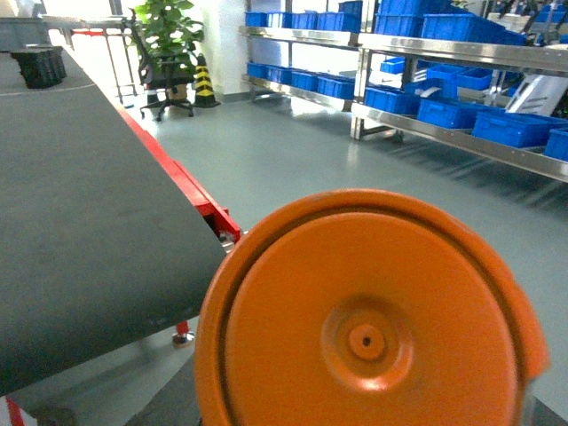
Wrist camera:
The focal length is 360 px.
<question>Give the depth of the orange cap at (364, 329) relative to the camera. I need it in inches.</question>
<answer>2.9in</answer>
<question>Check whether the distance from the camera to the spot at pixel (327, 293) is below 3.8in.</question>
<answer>yep</answer>
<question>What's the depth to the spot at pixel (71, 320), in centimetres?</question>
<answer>39.9cm</answer>
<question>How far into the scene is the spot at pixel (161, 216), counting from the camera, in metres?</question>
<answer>0.570m</answer>
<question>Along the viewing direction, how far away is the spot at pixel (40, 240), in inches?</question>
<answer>19.9in</answer>
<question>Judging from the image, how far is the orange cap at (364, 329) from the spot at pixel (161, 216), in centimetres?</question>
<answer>54.4cm</answer>
